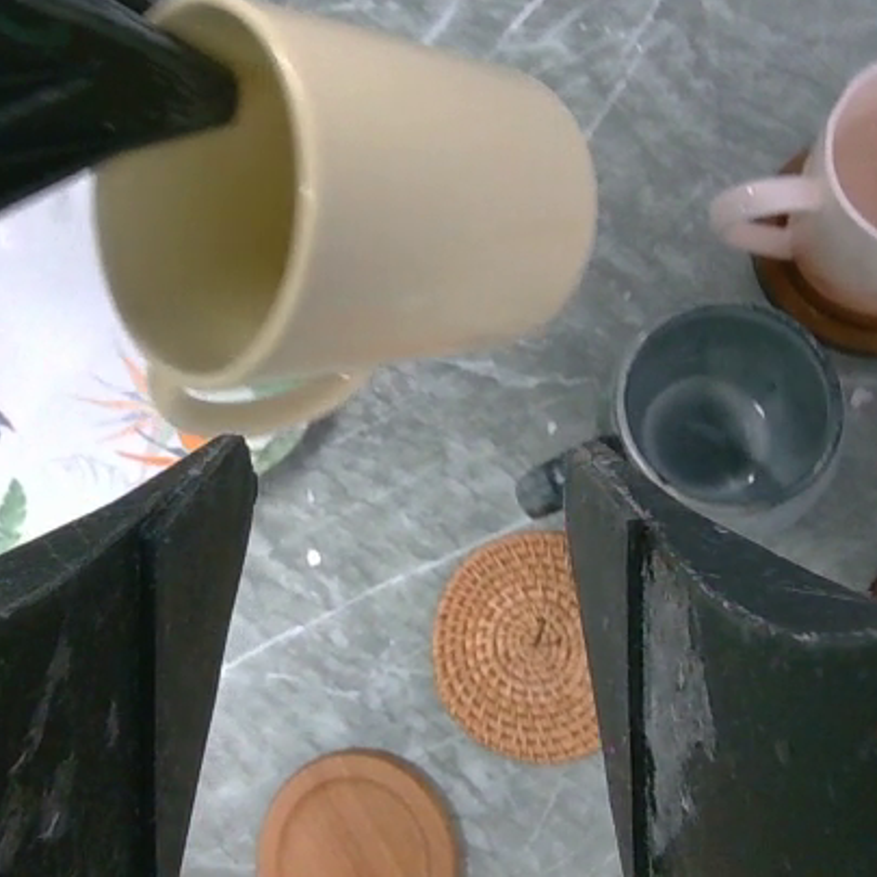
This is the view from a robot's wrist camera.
How far is the woven coaster @ column 514, row 681 from where the fingertips are? Roughly is fine. Tell me briefly. 10in.
Can you tell how far the smooth wooden disc @ column 360, row 813 is from the camera? Roughly is fine. Answer in a sentence. It's about 15in away.
